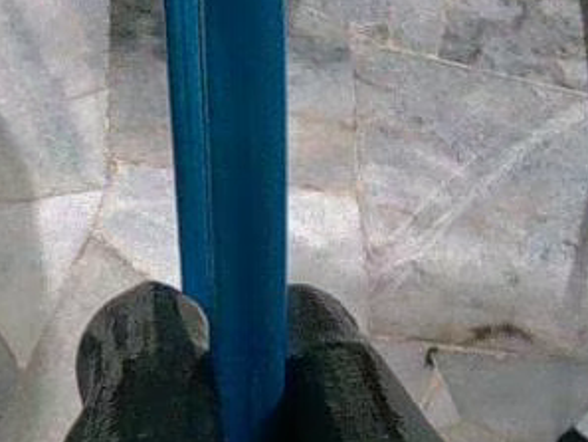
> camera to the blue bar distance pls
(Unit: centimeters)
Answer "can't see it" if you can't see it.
6.6
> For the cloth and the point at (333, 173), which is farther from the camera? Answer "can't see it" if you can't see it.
can't see it
